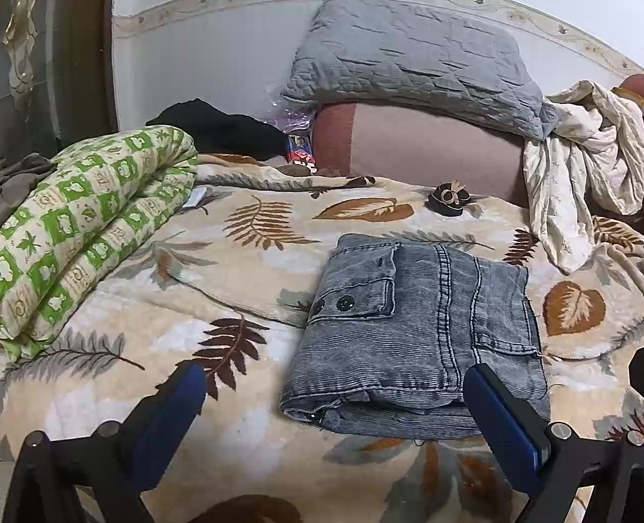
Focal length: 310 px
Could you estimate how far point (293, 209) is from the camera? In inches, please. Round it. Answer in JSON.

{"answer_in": 21}

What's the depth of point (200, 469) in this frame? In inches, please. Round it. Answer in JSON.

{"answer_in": 7}

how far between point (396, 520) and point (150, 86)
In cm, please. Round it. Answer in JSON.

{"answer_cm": 140}

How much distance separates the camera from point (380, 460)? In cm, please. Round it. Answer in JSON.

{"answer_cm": 19}

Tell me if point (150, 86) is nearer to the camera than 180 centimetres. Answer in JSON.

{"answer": true}

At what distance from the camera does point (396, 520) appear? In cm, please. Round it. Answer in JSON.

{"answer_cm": 15}

